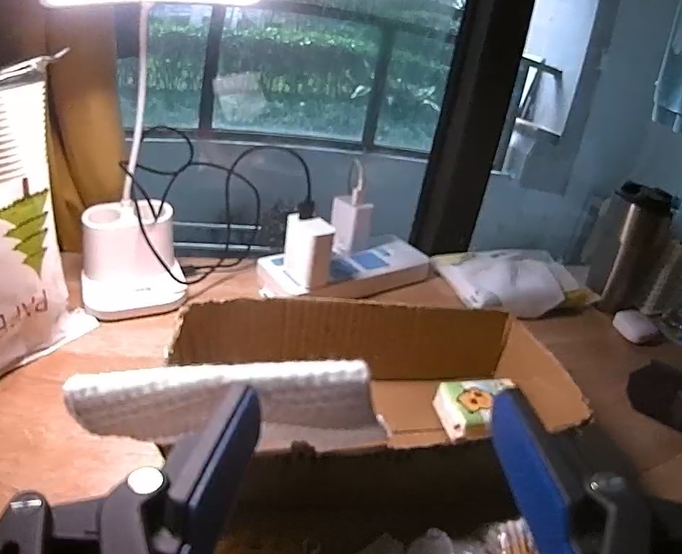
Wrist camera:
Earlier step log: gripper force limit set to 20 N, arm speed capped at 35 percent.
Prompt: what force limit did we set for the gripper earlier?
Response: The gripper force limit was set to 20 N.

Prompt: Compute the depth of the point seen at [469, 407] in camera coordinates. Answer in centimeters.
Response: About 29.0 centimetres from the camera.

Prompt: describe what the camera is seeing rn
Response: Two blue-padded gripper fingers are in front of an open cardboard box holding a white textured item and a small printed pack, on a wooden desk with a lamp, chargers on a power strip, a metal tumbler and a window behind.

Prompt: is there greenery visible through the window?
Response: Yes, there are green plants outside the window.

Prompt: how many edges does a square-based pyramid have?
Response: A square-based pyramid has 8 edges.

